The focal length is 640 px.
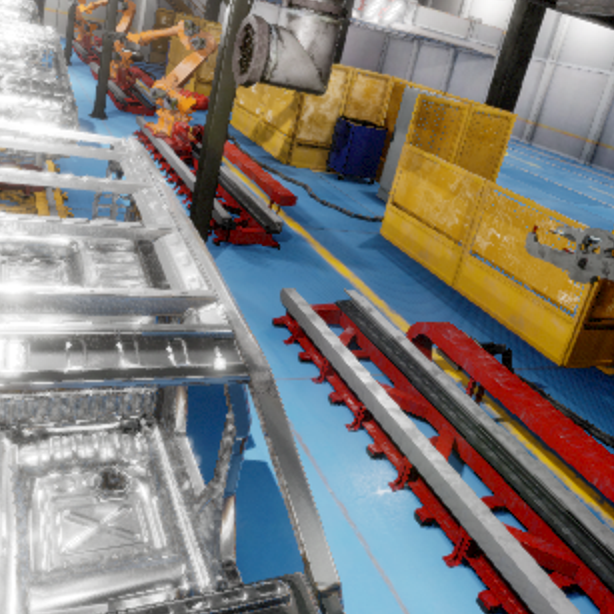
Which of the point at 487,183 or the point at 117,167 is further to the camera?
the point at 487,183

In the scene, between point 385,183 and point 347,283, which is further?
point 385,183

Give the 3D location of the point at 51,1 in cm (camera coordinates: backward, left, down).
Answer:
(-2683, 1110, -1336)

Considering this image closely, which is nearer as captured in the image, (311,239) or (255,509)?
(255,509)

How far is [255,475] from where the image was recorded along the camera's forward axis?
430 cm

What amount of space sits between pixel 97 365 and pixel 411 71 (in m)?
41.8

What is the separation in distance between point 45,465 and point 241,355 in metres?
1.93

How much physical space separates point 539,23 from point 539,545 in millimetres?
10189

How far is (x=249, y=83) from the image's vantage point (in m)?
5.27

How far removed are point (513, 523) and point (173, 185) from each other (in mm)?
7415

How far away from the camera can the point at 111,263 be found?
4.09 m

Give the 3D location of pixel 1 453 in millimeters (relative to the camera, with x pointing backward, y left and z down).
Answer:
(-3307, 1500, 696)

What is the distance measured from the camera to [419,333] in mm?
5738

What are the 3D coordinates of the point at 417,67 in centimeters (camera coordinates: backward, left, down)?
(-3956, -713, -1558)

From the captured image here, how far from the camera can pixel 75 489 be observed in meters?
3.39

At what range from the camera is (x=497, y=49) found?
32.7m

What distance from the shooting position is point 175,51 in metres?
21.9

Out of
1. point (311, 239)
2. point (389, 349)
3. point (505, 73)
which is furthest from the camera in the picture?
point (505, 73)

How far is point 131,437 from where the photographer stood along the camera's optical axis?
146 inches

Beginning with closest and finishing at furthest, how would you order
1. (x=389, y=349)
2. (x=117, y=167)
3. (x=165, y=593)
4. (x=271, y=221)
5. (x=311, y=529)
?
(x=311, y=529), (x=165, y=593), (x=117, y=167), (x=389, y=349), (x=271, y=221)

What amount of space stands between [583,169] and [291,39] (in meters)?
24.1

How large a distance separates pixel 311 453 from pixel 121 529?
1.68 meters

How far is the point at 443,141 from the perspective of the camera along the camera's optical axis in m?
9.79
